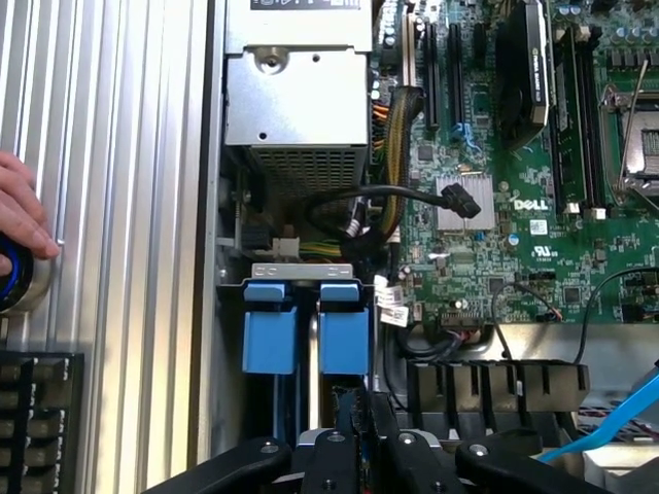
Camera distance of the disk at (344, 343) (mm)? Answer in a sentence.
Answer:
It's 176 millimeters away.
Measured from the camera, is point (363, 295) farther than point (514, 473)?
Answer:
Yes.
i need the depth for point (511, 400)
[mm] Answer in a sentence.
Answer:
The camera is 232 millimeters from point (511, 400).
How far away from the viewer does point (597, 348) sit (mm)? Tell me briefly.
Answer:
Around 317 millimeters.
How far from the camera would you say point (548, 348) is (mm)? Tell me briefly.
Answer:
Roughly 323 millimeters.
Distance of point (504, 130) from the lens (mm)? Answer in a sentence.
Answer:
I'd say 303 millimeters.
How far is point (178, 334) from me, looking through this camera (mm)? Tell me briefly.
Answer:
Approximately 335 millimeters.
